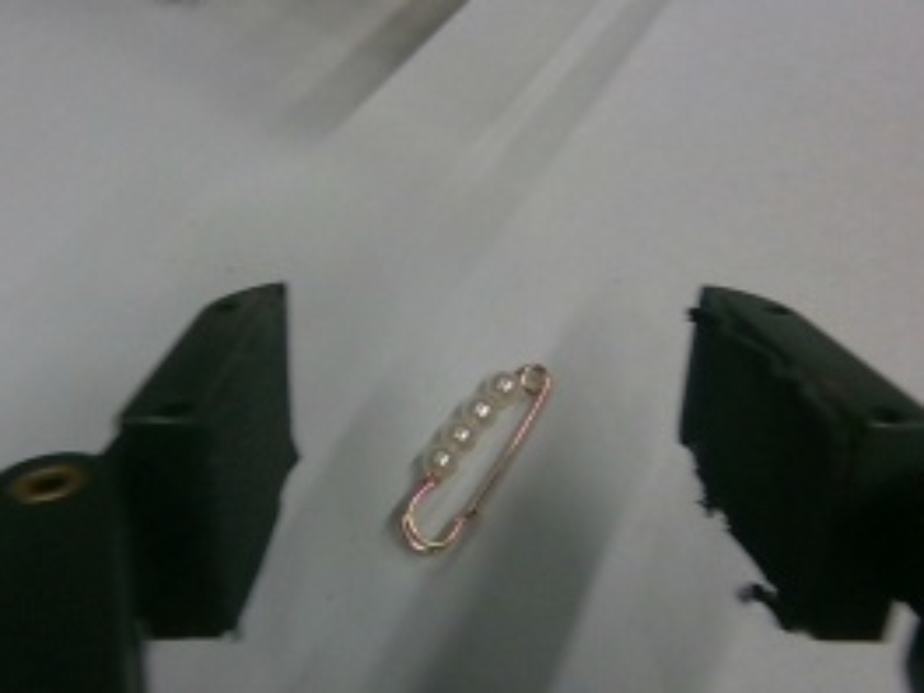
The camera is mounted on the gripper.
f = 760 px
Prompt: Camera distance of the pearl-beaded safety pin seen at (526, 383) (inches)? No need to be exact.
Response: 5 inches

